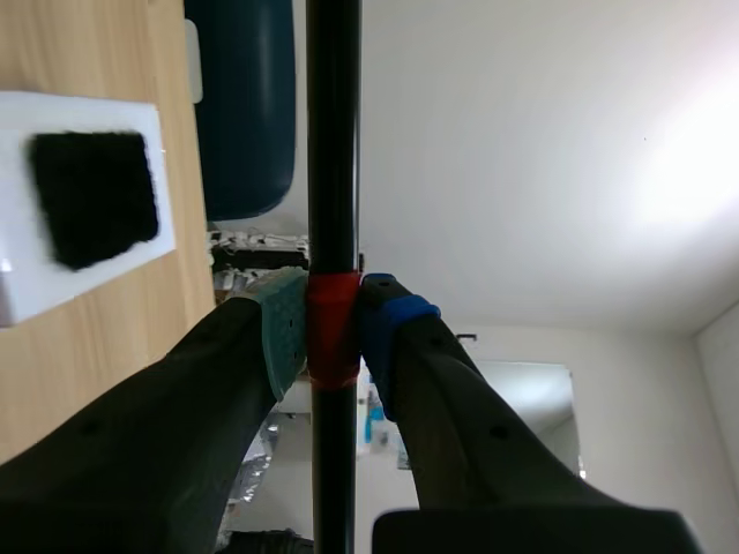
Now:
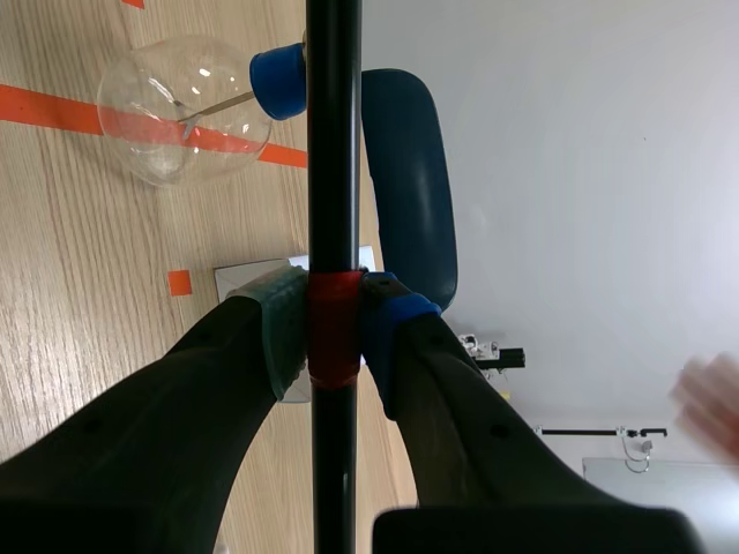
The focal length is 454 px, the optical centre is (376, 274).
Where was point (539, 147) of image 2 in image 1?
[406, 40]
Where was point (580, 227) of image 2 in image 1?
[433, 138]
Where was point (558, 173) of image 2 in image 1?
[421, 75]
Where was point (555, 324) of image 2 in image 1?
[396, 233]
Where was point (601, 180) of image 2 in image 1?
[460, 91]
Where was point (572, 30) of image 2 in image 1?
out of view
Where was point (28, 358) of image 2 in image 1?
out of view
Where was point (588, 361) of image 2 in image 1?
[421, 271]
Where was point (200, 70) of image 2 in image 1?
out of view
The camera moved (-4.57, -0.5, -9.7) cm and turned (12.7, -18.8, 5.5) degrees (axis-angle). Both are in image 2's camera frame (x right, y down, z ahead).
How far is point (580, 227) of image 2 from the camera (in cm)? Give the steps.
Match in image 1: (433, 138)
Lens distortion: small
Corrected for the turn = (433, 138) rotated by (-12.7, 18.8, -5.5) degrees = (581, 223)
Shift in y = 223 - 227 = -4 px, too small to triangulate
Depth ≈ 155.7 cm
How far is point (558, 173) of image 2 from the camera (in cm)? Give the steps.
Match in image 1: (421, 75)
Lens distortion: small
Corrected for the turn = (421, 75) rotated by (-12.7, 18.8, -5.5) degrees = (558, 165)
Shift in y = 165 - 173 = -8 px, too small to triangulate
Depth ≈ 143.9 cm
